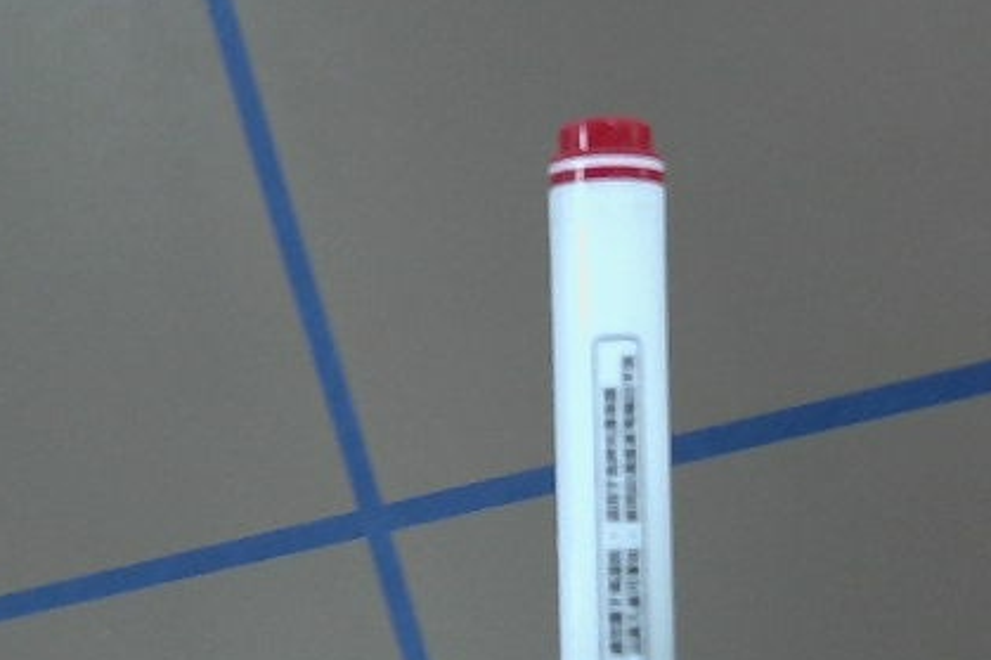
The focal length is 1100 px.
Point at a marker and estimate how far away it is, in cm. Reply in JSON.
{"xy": [606, 166], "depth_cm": 13.5}
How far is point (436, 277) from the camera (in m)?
0.381
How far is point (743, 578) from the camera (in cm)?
36.3
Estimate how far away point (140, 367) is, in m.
0.413
